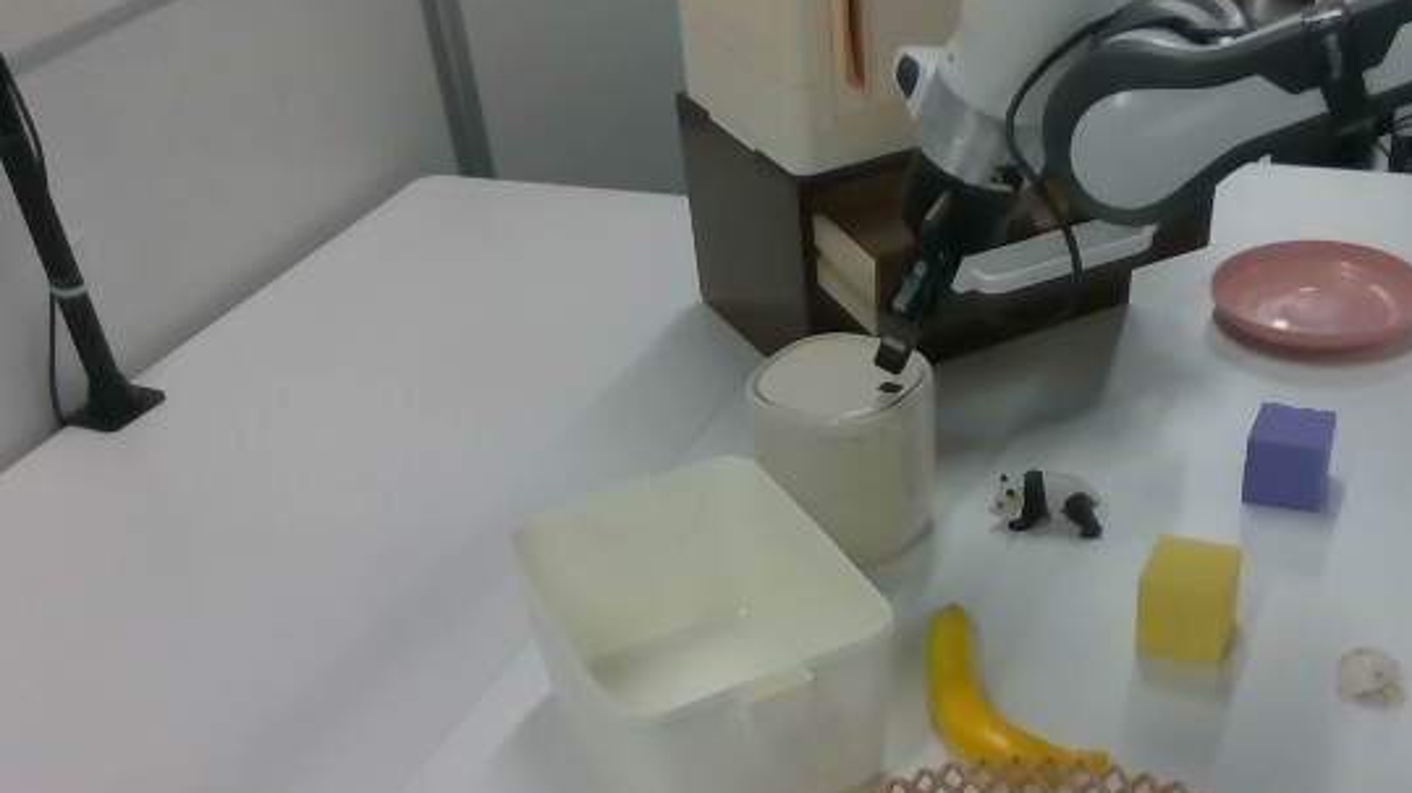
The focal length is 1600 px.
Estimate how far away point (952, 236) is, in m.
1.035
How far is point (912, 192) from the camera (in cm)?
103.7
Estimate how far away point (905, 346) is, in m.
1.126
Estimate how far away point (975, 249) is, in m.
1.045
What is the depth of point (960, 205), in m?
1.018
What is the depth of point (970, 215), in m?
1.023
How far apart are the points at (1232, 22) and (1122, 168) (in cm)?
13.8
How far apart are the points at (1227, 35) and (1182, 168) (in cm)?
10.7
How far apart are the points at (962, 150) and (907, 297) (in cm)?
10.8
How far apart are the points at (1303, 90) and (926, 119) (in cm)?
25.6
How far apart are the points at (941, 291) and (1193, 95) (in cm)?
27.3
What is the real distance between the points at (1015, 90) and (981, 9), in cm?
5.1
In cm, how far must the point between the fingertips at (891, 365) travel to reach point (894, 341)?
3.1
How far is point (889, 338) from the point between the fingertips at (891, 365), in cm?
3.3
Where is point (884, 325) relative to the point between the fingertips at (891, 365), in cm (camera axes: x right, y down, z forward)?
-0.8, -1.8, -6.5
